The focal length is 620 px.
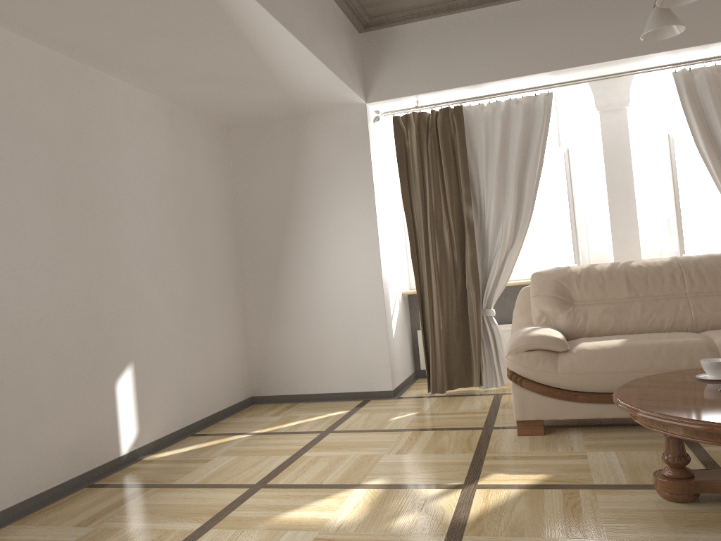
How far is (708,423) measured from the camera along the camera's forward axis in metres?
1.93

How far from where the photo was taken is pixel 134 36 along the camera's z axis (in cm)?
325

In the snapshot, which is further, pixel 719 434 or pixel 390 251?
pixel 390 251

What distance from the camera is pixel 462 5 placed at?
4586mm

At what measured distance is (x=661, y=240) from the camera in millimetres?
5189

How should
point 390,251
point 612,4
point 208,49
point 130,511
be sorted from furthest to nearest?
1. point 390,251
2. point 612,4
3. point 208,49
4. point 130,511

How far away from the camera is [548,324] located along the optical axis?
3880 millimetres

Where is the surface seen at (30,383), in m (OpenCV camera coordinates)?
(-1.57, 0.54, 2.98)

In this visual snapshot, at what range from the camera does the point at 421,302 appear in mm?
4939

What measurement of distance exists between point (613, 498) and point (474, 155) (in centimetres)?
301

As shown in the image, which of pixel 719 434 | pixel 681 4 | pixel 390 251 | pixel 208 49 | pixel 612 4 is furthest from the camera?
pixel 390 251

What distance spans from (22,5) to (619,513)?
3.27 metres

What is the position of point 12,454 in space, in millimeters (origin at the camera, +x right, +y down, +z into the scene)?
(-1584, 838, 2841)

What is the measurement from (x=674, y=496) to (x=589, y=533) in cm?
43

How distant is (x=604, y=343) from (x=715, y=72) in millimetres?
2345

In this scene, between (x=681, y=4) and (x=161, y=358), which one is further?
(x=161, y=358)

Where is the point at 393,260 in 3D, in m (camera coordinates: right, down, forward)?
(0.28, -0.08, 5.29)

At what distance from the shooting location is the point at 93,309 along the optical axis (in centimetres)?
345

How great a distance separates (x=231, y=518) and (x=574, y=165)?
4178mm

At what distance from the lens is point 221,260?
488 cm

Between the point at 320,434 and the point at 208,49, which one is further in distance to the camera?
the point at 320,434

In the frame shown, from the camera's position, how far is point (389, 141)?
5576mm

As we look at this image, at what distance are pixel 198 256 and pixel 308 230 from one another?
0.92 meters
